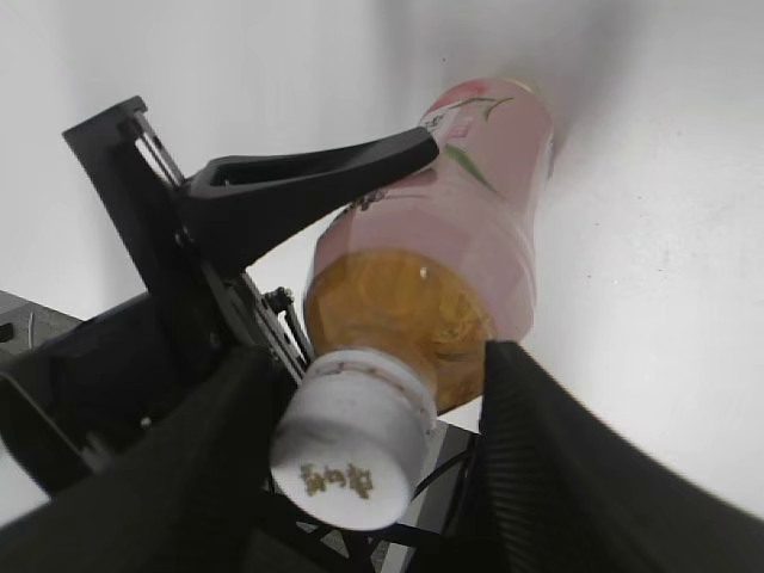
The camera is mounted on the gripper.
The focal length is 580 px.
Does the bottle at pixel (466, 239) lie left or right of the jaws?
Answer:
The bottle at pixel (466, 239)? right.
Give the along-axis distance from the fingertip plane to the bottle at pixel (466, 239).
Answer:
3.6cm from the fingertips.
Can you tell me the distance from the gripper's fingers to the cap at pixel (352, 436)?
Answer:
Roughly 1.6cm.
